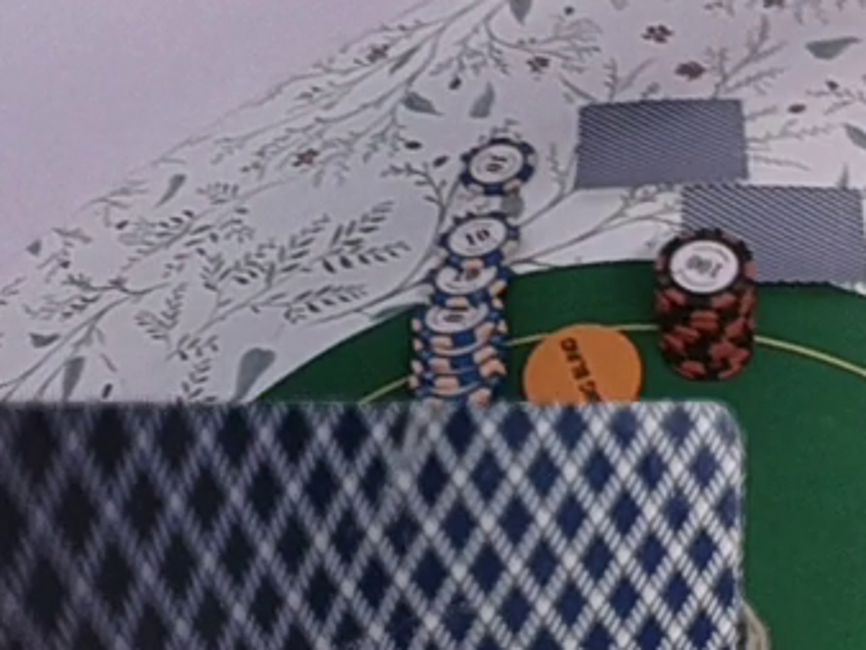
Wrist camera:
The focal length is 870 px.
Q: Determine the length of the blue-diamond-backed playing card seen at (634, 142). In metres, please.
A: 0.082m
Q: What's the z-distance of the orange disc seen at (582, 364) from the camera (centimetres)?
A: 35.7cm
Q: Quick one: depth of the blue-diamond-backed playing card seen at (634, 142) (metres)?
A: 0.424m
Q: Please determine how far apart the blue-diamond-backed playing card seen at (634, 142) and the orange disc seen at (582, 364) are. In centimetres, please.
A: 13.5cm
